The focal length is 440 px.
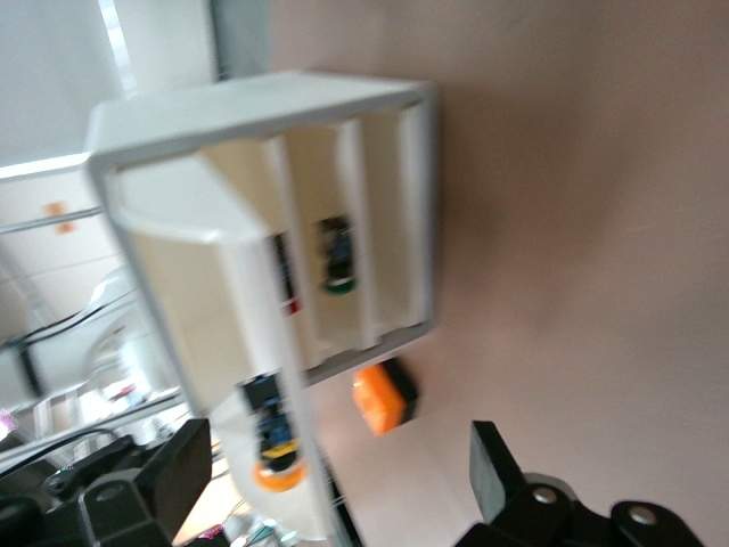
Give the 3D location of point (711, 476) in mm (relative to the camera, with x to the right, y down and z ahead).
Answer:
(219, 127, 280)

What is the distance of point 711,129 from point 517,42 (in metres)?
0.146

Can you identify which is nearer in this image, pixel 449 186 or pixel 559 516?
pixel 559 516

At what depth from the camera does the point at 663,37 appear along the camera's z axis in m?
0.233

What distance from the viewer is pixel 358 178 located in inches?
15.84

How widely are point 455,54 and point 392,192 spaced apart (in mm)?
145

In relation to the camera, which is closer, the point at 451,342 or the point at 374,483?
the point at 451,342

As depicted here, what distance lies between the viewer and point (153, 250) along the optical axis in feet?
1.156

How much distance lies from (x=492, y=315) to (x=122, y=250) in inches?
12.89

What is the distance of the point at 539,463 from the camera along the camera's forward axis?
0.433 m

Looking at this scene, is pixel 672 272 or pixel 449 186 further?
pixel 449 186

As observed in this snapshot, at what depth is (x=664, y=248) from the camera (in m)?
0.264

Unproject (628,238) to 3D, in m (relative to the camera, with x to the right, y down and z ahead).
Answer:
(0.168, -0.026, 0.283)

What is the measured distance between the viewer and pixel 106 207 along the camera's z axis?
31.2 centimetres

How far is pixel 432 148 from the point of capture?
427 mm

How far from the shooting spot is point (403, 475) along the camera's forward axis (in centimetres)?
79.5

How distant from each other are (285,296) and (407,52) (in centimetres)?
26.7
